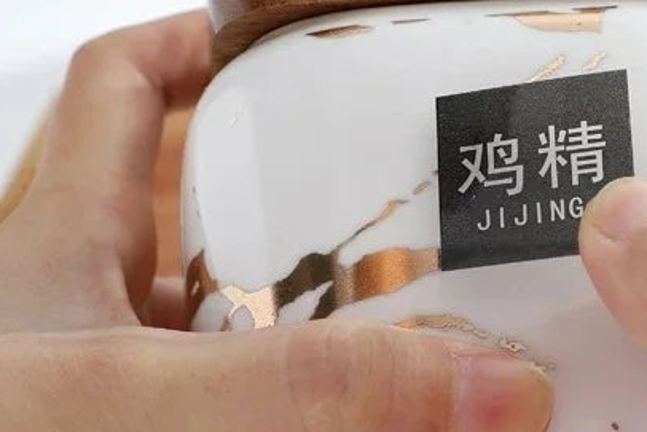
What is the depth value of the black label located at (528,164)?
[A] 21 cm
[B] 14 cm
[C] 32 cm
[C]
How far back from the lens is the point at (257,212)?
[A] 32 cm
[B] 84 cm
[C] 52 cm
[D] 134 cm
[A]
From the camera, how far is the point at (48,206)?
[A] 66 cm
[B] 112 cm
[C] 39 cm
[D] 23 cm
[C]
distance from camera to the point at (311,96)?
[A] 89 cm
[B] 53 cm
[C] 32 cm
[C]
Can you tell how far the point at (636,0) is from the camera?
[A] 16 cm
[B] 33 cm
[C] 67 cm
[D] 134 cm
[B]
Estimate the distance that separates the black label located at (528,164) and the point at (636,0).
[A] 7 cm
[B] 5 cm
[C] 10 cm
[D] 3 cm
[D]
